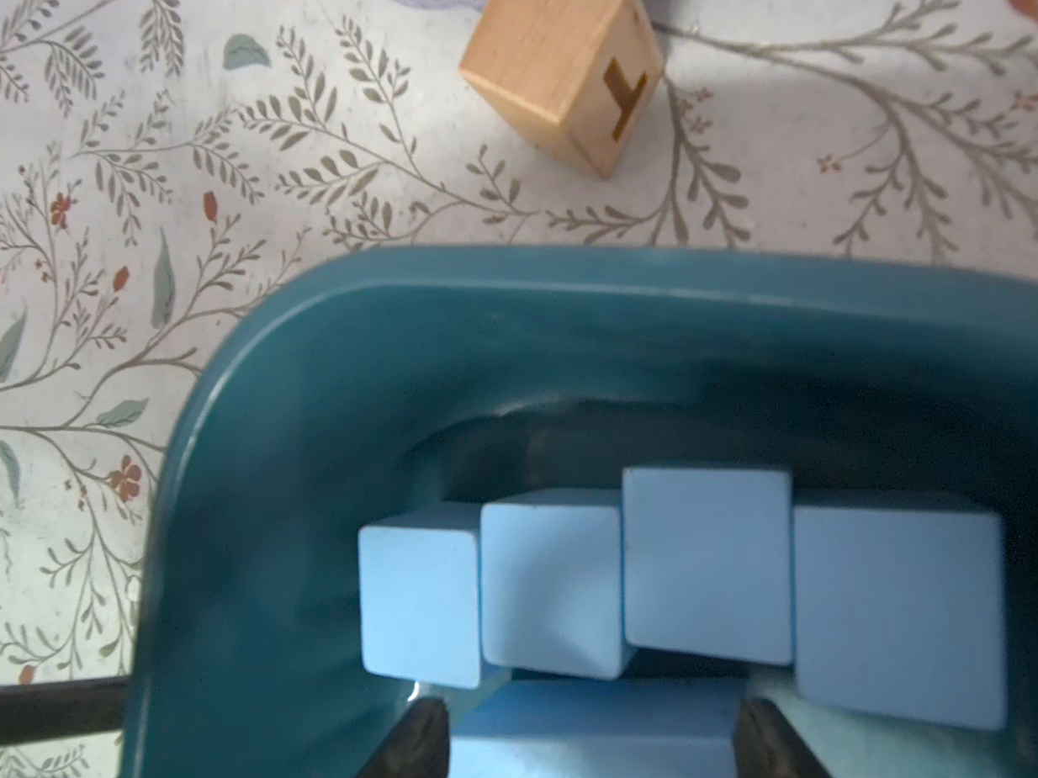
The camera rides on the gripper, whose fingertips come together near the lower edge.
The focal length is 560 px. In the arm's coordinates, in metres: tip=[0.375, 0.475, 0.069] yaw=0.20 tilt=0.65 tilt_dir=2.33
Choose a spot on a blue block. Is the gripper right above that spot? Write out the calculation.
Blue block: at (590, 761)
Where the gripper would land: (622, 704)
Error right in the image ~ -0.005 m
Error up in the image ~ -0.008 m
Image right, in the arm's axes = (cos(yaw), sin(yaw)) = (cos(0.20), sin(0.20)) = (0.980, 0.199)
Image up, in the arm's axes = (-sin(yaw), cos(yaw)) = (-0.199, 0.980)
Move = error right * image right + error up * image up = -0.005 * (0.980, 0.199) + (-0.008) * (-0.199, 0.980) = (-0.003, -0.009) m
Goal = tip + move = (0.375, 0.475) + (-0.003, -0.009) = (0.372, 0.466) m
Length of the move = sqrt((-0.003)**2 + (-0.009)**2) = 0.009 m
Lined up (within 0.02 m)? 0.009 < 0.02, so yes
